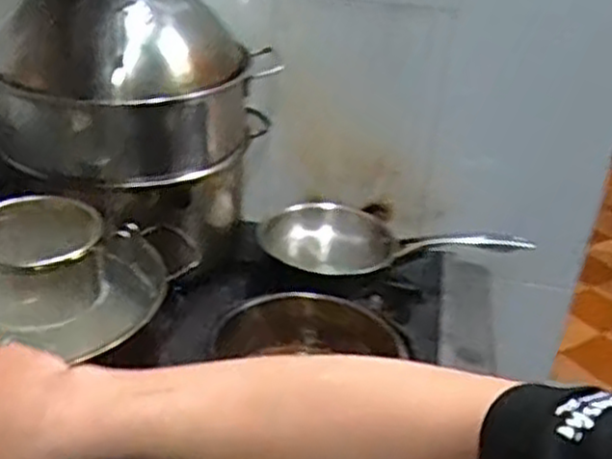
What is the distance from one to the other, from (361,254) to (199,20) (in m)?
0.41

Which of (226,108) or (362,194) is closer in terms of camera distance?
(226,108)

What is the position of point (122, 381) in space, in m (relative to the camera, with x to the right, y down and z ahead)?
(-0.100, 0.083, 0.417)

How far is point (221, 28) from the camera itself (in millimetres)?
957

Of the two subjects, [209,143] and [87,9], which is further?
[209,143]

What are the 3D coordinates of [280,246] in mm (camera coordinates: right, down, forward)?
(-37, 25, 1133)

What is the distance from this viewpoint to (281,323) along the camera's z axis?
869 mm

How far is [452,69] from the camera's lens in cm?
119.8

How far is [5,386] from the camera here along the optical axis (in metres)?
0.42

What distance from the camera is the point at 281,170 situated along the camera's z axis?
1.22 m

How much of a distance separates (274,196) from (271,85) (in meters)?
0.22

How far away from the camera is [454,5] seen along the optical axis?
0.97 metres

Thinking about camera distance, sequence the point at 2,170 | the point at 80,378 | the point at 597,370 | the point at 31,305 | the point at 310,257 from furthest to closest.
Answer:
the point at 597,370, the point at 310,257, the point at 2,170, the point at 31,305, the point at 80,378

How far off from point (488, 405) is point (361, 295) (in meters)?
0.69

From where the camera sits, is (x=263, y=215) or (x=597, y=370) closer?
(x=263, y=215)

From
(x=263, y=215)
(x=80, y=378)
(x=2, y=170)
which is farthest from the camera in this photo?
(x=263, y=215)

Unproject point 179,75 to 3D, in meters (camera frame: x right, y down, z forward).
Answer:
(-0.157, -0.191, 0.955)

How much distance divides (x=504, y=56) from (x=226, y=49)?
0.41 meters

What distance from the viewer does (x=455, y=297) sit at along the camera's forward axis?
43.50 inches

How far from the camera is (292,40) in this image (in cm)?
111.0

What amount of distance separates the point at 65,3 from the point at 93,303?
1.166 feet

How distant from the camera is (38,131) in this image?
907 mm

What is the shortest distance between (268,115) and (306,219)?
0.17 m
